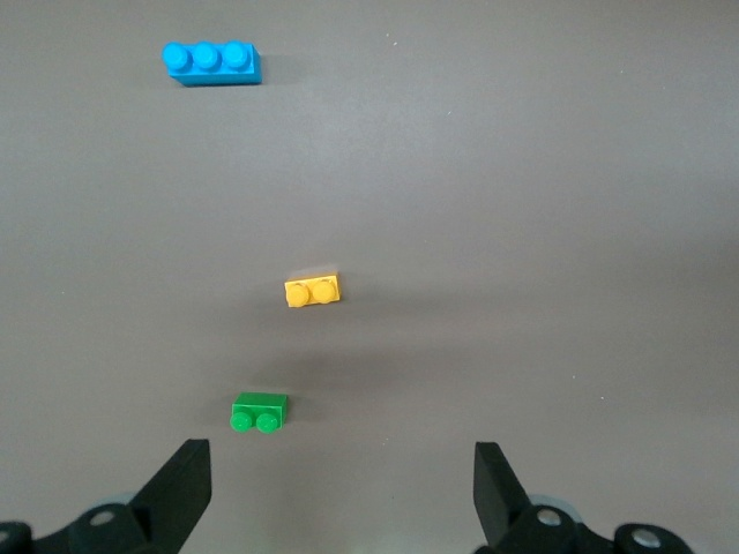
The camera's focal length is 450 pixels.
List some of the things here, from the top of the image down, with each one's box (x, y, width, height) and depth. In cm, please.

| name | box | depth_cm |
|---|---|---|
| blue toy brick | [162, 40, 100, 47] | 47.9 |
| yellow toy brick | [285, 274, 56, 34] | 52.9 |
| green toy brick | [231, 392, 57, 42] | 56.0 |

